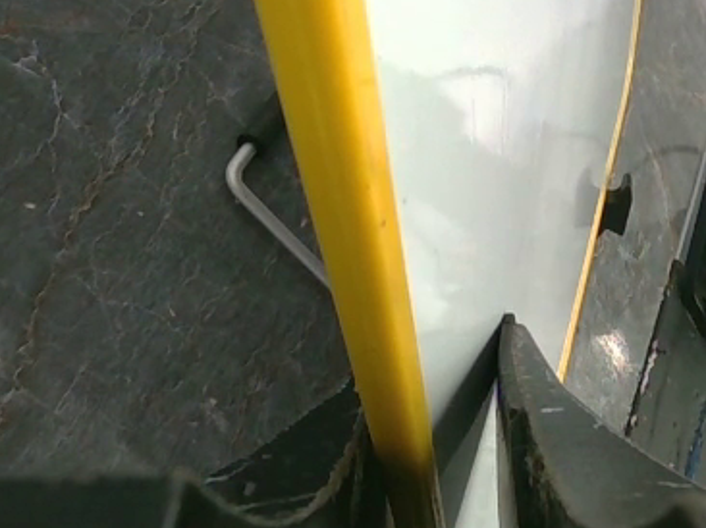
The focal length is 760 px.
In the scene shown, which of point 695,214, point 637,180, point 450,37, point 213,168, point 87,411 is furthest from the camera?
point 695,214

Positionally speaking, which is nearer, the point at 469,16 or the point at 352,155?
the point at 352,155

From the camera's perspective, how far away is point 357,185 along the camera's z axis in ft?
0.218

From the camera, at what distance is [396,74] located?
72mm

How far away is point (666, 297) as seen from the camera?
447 mm

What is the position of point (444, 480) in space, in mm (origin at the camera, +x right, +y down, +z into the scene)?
(13, 31, 108)

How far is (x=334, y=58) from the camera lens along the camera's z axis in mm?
58

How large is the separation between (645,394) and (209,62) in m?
0.286

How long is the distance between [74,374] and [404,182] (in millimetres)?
148

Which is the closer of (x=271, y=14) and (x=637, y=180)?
(x=271, y=14)

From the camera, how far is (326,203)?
0.223 ft

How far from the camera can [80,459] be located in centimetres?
19.5

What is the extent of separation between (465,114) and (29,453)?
0.142 m

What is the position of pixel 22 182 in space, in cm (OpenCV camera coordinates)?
(-8.3, -2.1, 20.3)

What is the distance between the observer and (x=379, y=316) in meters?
0.078

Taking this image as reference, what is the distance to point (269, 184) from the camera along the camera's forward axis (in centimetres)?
25.7

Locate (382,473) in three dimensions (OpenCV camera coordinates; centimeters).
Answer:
(0.4, 2.6, 9.6)

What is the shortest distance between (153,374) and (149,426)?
1.4 cm

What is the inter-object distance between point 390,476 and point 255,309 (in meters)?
0.150

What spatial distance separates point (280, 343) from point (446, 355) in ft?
0.482

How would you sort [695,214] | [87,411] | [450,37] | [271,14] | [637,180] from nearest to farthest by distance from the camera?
[271,14] → [450,37] → [87,411] → [637,180] → [695,214]

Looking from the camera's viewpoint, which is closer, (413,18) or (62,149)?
(413,18)

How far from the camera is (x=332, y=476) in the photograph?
0.254 ft
